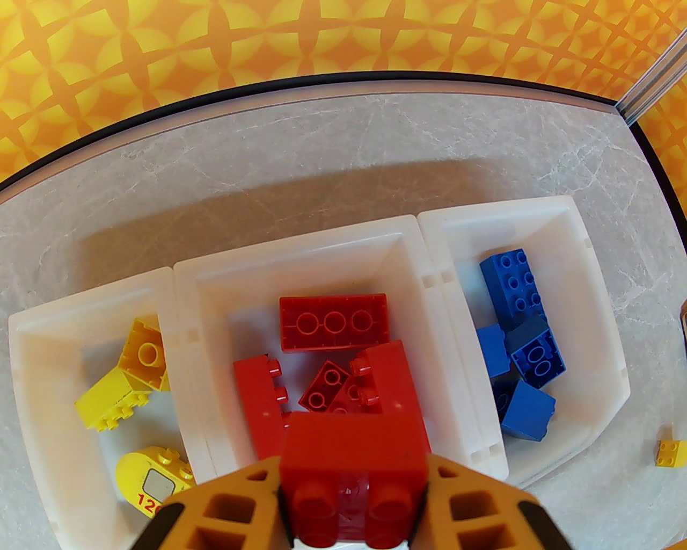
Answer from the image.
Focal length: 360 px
Is the width of the red lego @ (315, 323) above 1 centimetre? (yes/no) Answer: yes
The red lego @ (315, 323) — real length, in centimetres? Digits only. Answer: 6.3
Estimate depth: the red lego @ (315, 323). Answer in centimetres. Digits only. Answer: 21.1
